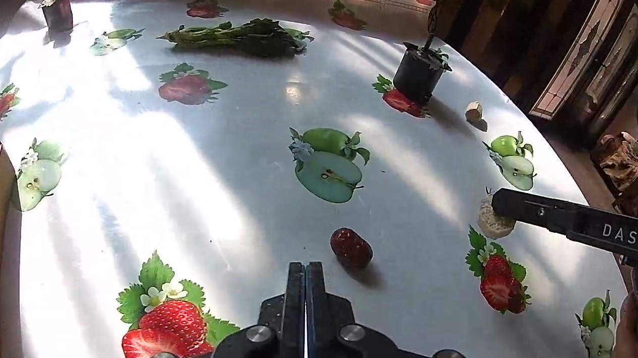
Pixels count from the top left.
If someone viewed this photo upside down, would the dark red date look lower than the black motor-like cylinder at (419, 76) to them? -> No.
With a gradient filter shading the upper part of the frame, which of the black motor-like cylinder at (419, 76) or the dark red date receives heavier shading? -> The black motor-like cylinder.
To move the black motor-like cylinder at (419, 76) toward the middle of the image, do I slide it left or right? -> Left.
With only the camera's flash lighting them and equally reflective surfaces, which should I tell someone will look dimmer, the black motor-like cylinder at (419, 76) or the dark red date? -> The black motor-like cylinder.
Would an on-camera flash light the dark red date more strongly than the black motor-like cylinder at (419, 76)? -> Yes.
